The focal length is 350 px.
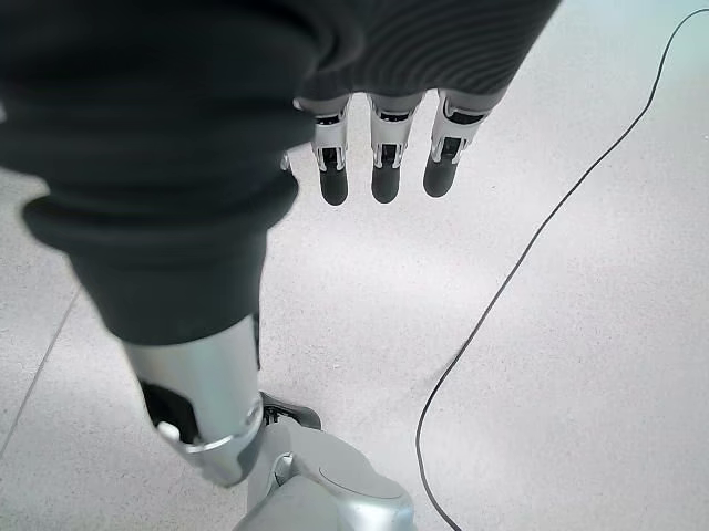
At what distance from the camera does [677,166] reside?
850 mm

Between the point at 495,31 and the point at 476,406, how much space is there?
647 mm

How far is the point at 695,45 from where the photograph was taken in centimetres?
100.2

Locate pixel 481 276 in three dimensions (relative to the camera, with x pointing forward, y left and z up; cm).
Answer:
(68.4, -28.0, 1.2)

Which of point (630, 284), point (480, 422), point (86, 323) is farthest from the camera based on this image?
point (630, 284)

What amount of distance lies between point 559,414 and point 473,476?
7.95 inches

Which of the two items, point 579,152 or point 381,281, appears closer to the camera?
point 381,281

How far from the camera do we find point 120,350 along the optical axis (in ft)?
1.771

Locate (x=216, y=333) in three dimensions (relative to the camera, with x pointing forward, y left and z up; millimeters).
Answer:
(76, 26, -11)

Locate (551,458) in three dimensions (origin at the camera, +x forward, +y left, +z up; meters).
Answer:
(0.616, -0.374, -0.309)

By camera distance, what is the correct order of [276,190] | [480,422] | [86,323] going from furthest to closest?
[480,422]
[86,323]
[276,190]

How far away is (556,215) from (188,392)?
0.849m

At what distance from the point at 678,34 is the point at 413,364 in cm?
129.2

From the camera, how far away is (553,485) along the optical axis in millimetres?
605

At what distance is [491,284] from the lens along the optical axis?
0.683 meters

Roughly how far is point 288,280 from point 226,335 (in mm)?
545

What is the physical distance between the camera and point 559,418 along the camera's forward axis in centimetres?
63.6

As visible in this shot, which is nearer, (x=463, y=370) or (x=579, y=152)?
(x=463, y=370)

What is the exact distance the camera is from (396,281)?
0.651 meters

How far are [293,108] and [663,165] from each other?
1139mm

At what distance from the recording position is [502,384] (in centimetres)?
63.7

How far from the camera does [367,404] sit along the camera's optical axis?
584 mm

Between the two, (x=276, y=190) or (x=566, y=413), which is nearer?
(x=276, y=190)
